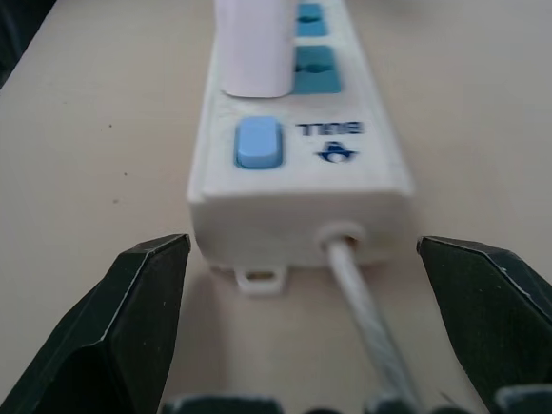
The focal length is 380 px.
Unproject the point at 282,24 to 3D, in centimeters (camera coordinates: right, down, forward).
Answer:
(0.2, -5.2, 10.6)

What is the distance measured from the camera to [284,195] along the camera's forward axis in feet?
0.30

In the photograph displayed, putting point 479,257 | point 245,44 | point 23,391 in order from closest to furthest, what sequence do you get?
point 23,391 < point 479,257 < point 245,44

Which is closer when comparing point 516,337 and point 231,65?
point 516,337

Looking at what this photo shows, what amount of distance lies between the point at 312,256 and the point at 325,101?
0.162ft

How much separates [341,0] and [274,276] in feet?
0.45

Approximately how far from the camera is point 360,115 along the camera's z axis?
114mm

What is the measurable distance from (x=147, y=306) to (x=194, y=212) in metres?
0.03

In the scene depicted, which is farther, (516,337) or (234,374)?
(234,374)

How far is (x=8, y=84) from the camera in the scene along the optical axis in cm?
18.4

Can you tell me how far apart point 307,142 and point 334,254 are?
0.03m

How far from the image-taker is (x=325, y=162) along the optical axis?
0.325ft

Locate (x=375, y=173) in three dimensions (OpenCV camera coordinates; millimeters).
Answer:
(26, -9, 97)

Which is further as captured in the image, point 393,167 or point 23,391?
point 393,167

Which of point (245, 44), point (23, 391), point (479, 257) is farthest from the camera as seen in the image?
point (245, 44)

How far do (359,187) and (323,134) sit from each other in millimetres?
22

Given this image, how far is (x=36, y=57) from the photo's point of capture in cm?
20.3

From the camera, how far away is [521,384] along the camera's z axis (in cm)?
6.5

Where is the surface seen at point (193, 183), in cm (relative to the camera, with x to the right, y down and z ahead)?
(-2.1, -0.6, 9.7)

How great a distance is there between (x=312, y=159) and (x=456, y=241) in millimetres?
41

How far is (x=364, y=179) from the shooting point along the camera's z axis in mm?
95

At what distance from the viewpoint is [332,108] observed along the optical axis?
4.59 inches

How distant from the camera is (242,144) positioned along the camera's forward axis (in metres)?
0.10
